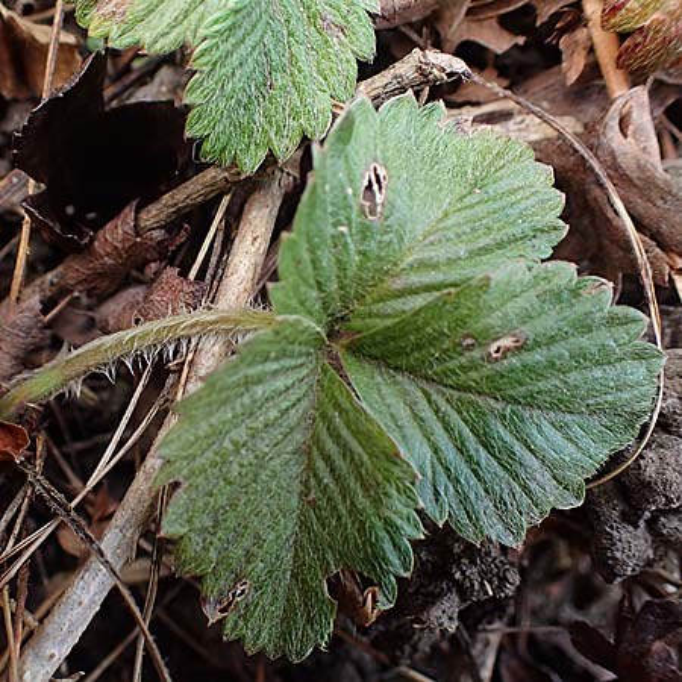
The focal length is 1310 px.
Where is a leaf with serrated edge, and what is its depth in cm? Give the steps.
Location: (285, 491)
Edge pixels: (267, 331), (300, 658)
Span in the image = √((300 - 267)² + (658 - 331)²) = 329 px
Actual span ≈ 3.0 cm
Distance = focal length · actual span / span in the image = 1310 · 3.0 / 329 = 11.9 cm
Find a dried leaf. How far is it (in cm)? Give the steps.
Location: (96, 156)
Edge pixels: (31, 214), (170, 102)
Span in the image = √((170 - 31)² + (214 - 102)²) = 179 px
Actual span ≈ 2.1 cm
Distance = focal length · actual span / span in the image = 1310 · 2.1 / 179 = 15.4 cm
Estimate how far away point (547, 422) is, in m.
0.124
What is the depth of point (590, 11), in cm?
15.1
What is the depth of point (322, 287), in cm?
12.0
